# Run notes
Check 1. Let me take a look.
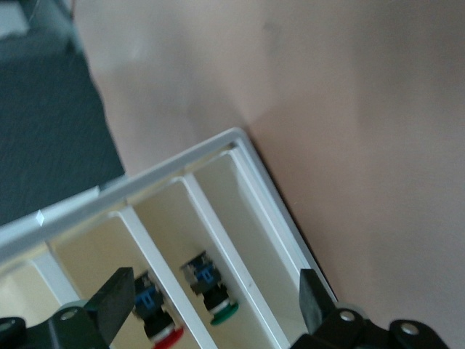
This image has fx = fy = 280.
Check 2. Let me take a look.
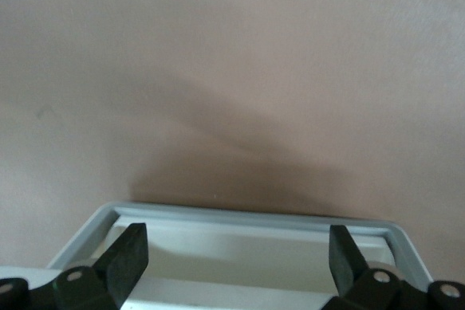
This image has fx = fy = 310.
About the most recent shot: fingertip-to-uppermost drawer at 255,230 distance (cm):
12.3
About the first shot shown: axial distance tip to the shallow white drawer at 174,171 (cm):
10.5
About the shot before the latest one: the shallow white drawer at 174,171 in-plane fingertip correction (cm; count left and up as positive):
[4.6, 5.9]
